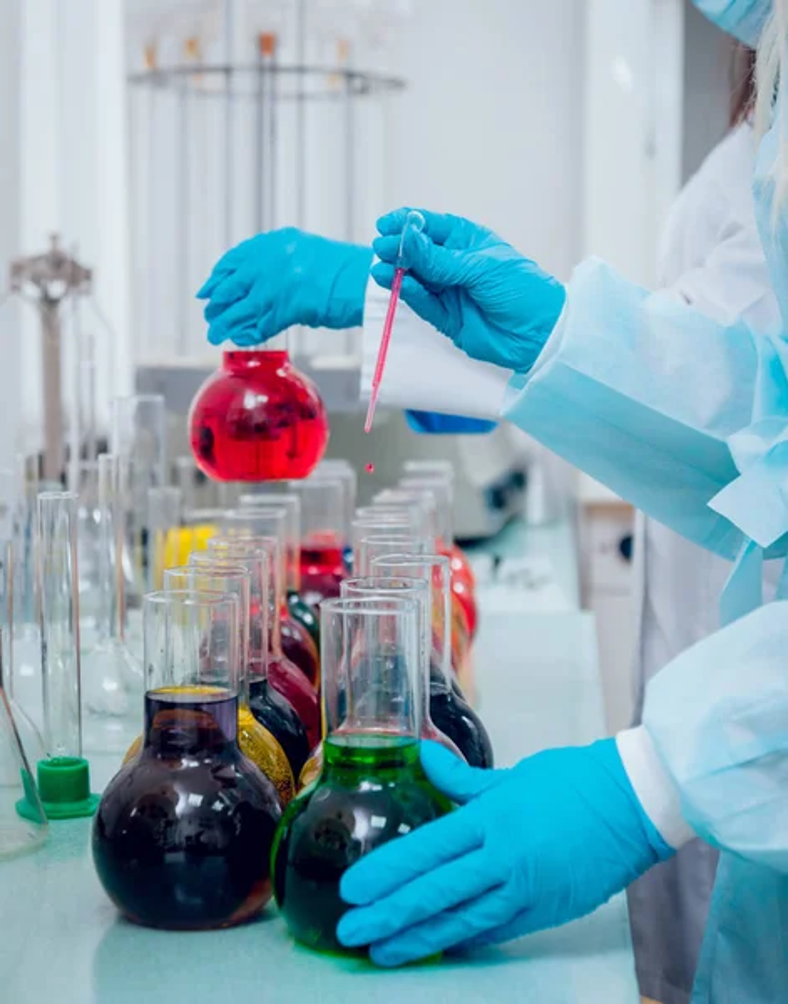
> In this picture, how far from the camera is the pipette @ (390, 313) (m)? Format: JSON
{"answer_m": 1.32}
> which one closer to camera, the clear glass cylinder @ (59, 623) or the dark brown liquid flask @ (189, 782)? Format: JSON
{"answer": "dark brown liquid flask"}
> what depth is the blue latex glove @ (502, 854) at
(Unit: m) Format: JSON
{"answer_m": 1.09}
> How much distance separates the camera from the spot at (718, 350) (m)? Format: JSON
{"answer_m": 1.37}
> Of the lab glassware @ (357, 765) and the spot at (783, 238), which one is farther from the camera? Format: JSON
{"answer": "spot at (783, 238)"}
